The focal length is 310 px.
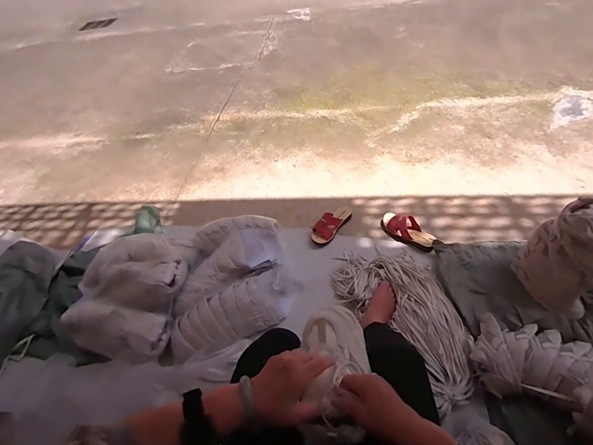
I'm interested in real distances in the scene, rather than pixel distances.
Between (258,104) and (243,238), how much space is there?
1.42 metres

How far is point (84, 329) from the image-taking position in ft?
3.10

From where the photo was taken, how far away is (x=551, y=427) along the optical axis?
0.76 m

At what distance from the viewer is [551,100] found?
6.053 feet

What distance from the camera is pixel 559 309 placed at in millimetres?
996

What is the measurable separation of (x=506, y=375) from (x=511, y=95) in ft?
5.86

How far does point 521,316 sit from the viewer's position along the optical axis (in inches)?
37.33

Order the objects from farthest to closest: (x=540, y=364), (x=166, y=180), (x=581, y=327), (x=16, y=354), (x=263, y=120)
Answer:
(x=263, y=120) → (x=166, y=180) → (x=16, y=354) → (x=581, y=327) → (x=540, y=364)

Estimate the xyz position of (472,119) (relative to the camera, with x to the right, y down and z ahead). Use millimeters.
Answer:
(1000, -583, 1780)

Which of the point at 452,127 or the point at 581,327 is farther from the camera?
the point at 452,127

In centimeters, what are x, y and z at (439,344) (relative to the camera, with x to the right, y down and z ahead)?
(39.8, 33.9, 87.5)

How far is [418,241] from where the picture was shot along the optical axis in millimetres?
1188

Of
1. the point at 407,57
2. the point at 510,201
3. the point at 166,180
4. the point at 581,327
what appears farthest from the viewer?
the point at 407,57

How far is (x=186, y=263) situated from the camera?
1.06m

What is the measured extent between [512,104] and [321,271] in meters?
1.62

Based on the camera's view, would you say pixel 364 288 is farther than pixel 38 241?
No

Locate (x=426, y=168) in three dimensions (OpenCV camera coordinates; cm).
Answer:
(63.6, -26.6, 153.6)

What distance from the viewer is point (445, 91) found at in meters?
2.04

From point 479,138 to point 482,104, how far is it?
0.39 meters

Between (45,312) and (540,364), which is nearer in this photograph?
(540,364)

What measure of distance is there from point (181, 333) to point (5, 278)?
0.79 m

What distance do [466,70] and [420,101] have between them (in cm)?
54.4

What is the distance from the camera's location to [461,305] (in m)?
1.01
